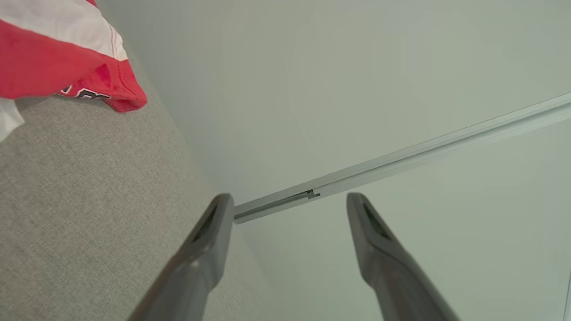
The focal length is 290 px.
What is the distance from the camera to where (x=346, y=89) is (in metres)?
0.664

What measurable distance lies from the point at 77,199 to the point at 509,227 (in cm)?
107.0

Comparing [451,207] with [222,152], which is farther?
[451,207]

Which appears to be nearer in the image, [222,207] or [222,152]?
[222,207]

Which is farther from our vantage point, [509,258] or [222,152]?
[509,258]

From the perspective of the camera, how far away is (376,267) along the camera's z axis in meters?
0.073

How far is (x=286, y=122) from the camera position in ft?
2.268

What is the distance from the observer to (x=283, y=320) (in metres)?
0.532

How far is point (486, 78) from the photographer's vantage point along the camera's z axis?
66.1cm

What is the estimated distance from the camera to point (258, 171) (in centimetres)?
74.3

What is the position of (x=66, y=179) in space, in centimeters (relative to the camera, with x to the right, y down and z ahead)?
(-14.7, 1.3, 19.3)

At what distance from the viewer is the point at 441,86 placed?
2.184ft

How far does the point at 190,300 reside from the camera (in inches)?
2.64

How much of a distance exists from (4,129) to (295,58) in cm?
54.2

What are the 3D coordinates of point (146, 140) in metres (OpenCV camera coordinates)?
(-0.147, -0.021, 0.310)

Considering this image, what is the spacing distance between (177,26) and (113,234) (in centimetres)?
51.2

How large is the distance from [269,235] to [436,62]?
0.623m
